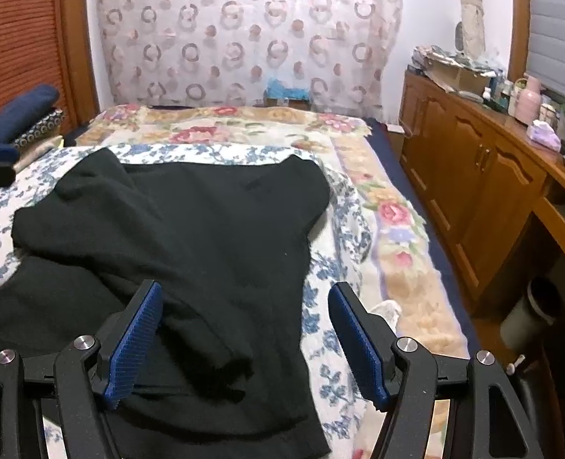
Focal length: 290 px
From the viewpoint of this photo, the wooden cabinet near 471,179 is 1166 millimeters away.
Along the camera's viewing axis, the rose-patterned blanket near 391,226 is 757 millimeters out.
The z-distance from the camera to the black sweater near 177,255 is 217 millimeters.
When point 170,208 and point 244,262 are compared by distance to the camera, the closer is point 244,262.
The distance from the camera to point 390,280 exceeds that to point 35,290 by 428 millimeters.
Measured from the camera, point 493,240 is 994 millimeters away.
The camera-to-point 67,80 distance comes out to 1048 millimeters.
